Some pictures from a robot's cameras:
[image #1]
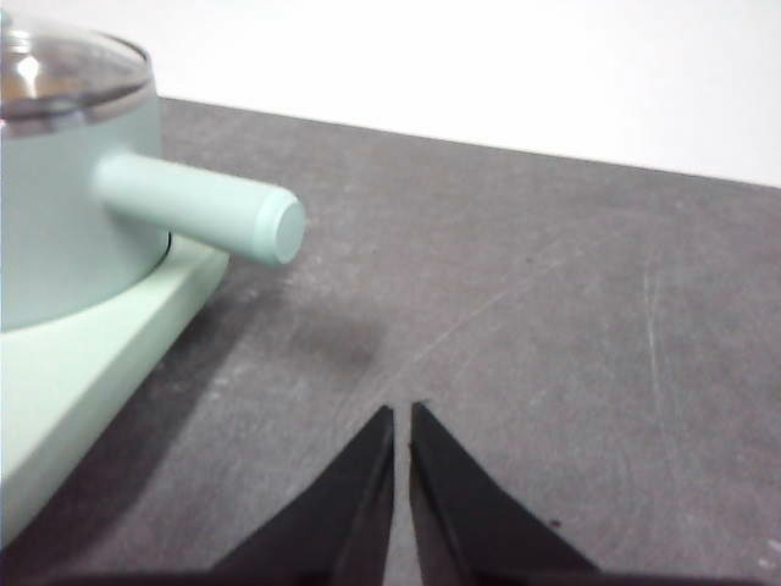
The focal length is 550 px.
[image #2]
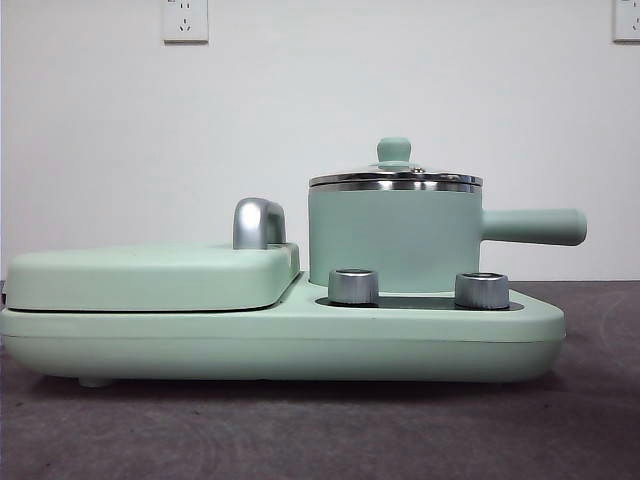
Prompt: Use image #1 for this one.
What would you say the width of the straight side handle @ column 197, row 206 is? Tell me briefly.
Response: Looks like 28 millimeters.

